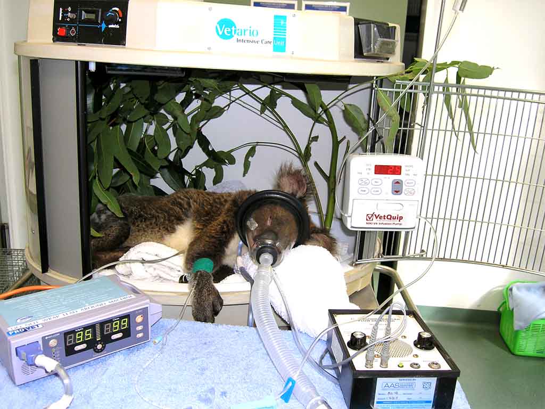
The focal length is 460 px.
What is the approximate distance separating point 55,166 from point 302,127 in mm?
1040

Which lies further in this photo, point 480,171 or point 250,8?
point 480,171

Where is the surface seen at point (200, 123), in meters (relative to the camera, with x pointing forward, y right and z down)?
(1.91, -0.30, -0.33)

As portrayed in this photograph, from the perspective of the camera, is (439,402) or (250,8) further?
(250,8)

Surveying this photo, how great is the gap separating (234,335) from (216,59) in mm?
648

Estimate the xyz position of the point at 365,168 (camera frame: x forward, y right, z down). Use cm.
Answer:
(106, 21, -8)

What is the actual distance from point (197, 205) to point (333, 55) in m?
0.76

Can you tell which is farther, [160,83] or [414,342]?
[160,83]

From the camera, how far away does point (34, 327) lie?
0.85 m

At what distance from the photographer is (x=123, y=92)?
1.57 metres

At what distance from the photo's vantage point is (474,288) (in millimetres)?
2551

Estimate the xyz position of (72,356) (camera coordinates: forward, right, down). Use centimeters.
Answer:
(88, -38, 29)

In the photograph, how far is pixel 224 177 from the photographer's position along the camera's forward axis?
2.03m

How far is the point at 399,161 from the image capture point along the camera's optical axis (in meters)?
1.07

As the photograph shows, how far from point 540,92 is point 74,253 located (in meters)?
1.29

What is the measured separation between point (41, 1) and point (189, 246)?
83 cm

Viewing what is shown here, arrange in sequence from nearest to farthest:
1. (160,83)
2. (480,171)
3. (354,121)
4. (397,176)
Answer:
(397,176) → (354,121) → (160,83) → (480,171)

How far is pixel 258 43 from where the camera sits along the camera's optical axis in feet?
3.69

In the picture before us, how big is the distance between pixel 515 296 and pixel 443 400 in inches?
67.0

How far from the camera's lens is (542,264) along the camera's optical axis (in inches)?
84.6

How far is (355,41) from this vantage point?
3.91ft

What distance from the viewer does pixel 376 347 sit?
34.3 inches

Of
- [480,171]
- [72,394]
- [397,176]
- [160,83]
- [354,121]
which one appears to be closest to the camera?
[72,394]
